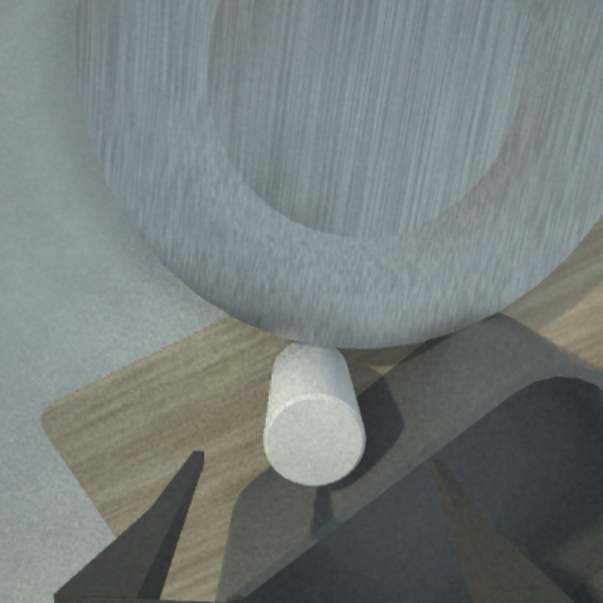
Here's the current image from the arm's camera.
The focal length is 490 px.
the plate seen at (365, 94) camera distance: 0.212 metres.
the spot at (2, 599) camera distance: 0.278 metres.
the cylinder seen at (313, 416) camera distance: 0.179 metres.
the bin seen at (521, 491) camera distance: 0.259 metres.
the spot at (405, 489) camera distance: 0.259 metres.
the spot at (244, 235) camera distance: 0.220 metres.
